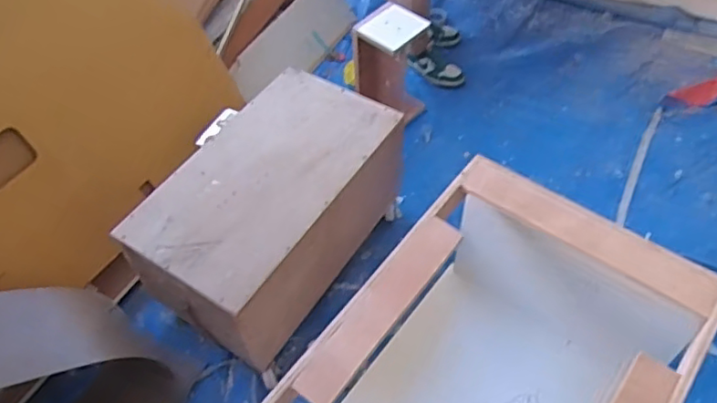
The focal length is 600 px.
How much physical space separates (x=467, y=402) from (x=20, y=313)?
3.578ft

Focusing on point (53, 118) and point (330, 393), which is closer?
point (330, 393)

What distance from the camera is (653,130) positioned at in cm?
200.3

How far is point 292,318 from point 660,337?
2.930 feet

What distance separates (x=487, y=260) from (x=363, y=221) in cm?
35.2

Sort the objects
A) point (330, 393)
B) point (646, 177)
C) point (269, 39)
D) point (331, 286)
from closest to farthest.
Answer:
point (330, 393) < point (331, 286) < point (646, 177) < point (269, 39)

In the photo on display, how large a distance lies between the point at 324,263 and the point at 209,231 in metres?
0.316

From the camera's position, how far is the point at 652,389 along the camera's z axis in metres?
1.011

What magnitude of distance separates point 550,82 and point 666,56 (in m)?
0.432

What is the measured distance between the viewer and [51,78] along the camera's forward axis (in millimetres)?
1471

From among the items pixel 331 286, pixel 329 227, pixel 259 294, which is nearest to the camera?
pixel 259 294

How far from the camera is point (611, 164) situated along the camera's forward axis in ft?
6.370

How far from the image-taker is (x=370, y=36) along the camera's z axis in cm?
180.7

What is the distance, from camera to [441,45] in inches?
88.43

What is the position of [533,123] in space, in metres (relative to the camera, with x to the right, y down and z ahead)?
(0.596, -0.266, 2.058)

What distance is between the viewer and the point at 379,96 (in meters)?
2.005

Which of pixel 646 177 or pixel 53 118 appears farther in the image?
pixel 646 177

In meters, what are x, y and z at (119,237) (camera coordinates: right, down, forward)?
(-0.545, 0.082, 1.377)

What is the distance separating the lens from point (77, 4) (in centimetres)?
155.3

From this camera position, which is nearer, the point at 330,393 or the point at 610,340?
the point at 330,393

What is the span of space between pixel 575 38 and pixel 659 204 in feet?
2.462

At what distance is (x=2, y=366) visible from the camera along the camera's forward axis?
1306mm

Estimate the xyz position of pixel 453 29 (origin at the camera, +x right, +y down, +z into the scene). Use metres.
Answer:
(0.363, -0.654, 2.293)
